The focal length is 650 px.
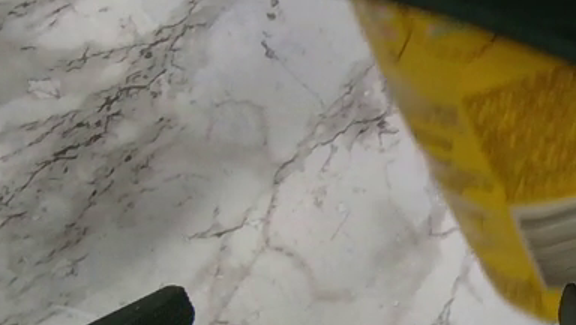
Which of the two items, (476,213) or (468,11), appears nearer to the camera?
(468,11)

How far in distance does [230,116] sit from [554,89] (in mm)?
203

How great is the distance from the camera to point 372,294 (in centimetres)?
32.9

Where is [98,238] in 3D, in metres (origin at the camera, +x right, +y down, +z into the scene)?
(-0.073, 0.031, 0.269)

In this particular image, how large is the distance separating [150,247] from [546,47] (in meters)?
0.210

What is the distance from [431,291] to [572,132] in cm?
24.3

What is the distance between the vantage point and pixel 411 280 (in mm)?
342

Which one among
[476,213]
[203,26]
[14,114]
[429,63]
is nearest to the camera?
[429,63]

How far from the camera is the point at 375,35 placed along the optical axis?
133 mm

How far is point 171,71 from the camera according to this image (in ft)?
0.964

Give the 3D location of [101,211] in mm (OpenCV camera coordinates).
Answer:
(-72, 20, 271)

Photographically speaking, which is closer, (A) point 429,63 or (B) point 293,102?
(A) point 429,63

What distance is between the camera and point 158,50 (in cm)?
29.2

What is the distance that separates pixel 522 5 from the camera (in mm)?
101

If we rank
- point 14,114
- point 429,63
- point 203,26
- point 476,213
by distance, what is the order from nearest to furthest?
1. point 429,63
2. point 476,213
3. point 14,114
4. point 203,26

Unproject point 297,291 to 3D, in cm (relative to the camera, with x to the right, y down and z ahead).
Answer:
(0.5, 6.1, 30.8)

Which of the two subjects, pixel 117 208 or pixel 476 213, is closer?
pixel 476 213

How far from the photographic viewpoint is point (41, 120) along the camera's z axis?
0.873 ft

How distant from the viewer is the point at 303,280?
1.019 feet

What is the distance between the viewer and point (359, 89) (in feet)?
1.122

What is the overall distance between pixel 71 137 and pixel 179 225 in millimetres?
54

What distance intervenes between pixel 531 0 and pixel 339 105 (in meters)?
0.234

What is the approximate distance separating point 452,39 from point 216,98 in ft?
0.635
